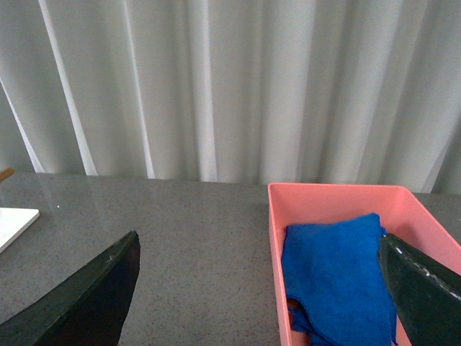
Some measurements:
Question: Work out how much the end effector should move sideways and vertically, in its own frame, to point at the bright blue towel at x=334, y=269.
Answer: 14.2 centimetres right and 25.4 centimetres down

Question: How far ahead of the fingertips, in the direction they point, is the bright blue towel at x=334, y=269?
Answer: approx. 21.5 centimetres

